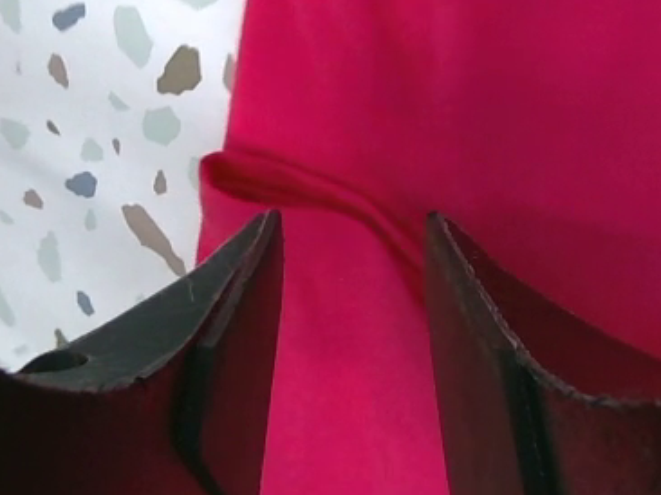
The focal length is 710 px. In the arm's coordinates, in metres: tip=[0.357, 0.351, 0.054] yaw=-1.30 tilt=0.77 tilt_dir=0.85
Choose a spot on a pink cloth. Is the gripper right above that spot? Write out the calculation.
Pink cloth: pixel (586, 6)
Where the gripper would land: (405, 193)
Offset right in the picture ≈ 0.040 m
Offset up in the picture ≈ 0.046 m
Picture right, in the arm's axes = (cos(yaw), sin(yaw)) = (cos(-1.30), sin(-1.30)) = (0.267, -0.964)
Picture up, in the arm's axes = (-sin(yaw), cos(yaw)) = (0.964, 0.267)
Move = offset right × picture right + offset up × picture up = 0.040 × (0.267, -0.964) + 0.046 × (0.964, 0.267) = (0.055, -0.026) m
Target = tip + move = (0.357, 0.351) + (0.055, -0.026) = (0.412, 0.325) m
Distance to move = √(0.055² + (-0.026)²) = 0.061 m
Lined up (within 0.02 m)? 0.061 ≥ 0.02, so no
